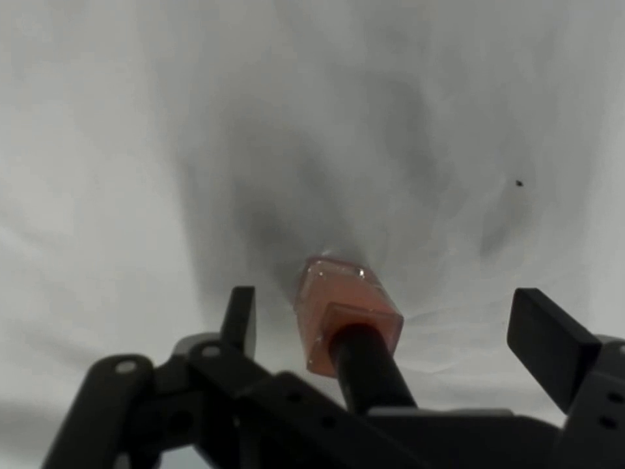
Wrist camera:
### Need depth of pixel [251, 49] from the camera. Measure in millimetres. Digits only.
163

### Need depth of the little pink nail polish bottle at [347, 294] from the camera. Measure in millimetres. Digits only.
164

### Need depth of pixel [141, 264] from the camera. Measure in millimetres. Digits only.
182

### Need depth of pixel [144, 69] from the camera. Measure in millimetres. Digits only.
160

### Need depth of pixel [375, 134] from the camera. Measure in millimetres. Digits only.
178

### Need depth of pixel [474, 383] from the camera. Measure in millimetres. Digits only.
222

